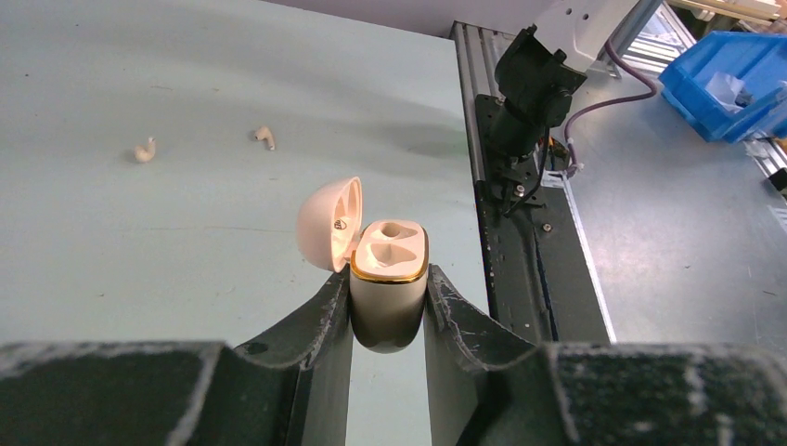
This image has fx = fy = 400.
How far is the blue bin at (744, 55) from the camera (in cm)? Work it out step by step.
Real span ≈ 17.7 cm
Edge pixels: (722, 32), (722, 138)
Span in pixels = 138 − 32 = 106 px
Depth = focal length × real span / span in pixels = 400 × 17.7 / 106 = 66.8 cm
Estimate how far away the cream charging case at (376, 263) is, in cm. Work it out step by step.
Real span ≈ 5.0 cm
Edge pixels: (326, 185), (418, 327)
Span in pixels = √((418 − 326)² + (327 − 185)²) = 169 px
Depth = focal length × real span / span in pixels = 400 × 5.0 / 169 = 11.8 cm
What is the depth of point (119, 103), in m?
0.449
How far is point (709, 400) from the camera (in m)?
0.030
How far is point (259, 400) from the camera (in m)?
0.049
